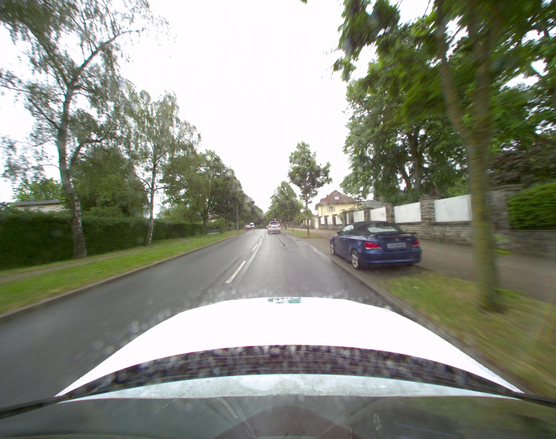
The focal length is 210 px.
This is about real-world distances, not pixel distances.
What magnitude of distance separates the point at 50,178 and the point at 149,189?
822 cm

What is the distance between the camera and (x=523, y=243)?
640 centimetres

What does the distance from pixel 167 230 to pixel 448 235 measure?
1095 inches

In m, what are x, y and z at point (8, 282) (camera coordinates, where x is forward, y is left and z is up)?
(5.40, 7.09, -1.65)

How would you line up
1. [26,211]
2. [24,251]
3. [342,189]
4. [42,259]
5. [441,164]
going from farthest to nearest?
[342,189] > [441,164] > [26,211] > [42,259] > [24,251]

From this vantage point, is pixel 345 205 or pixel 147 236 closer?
pixel 147 236

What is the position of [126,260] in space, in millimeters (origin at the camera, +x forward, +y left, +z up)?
(7831, 5851, -1587)

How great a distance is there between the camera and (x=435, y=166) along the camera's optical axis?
20479 millimetres

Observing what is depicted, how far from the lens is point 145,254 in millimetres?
9726

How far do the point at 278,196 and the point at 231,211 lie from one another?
13783 mm

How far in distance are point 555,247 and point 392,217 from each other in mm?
8094

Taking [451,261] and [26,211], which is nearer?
[451,261]

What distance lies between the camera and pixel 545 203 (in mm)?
5835

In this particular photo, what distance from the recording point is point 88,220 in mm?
14382

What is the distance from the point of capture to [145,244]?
58.9 feet

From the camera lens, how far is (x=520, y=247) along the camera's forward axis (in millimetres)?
6491

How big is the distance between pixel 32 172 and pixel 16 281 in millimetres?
8454

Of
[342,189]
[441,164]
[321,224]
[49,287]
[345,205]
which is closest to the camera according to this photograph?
[49,287]

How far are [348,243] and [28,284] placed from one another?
8.34 m

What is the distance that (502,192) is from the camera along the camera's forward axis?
697cm

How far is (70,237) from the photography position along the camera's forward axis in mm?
12978

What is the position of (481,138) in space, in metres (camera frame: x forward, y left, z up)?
(3.24, -3.11, 1.23)

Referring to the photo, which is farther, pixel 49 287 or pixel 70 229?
pixel 70 229
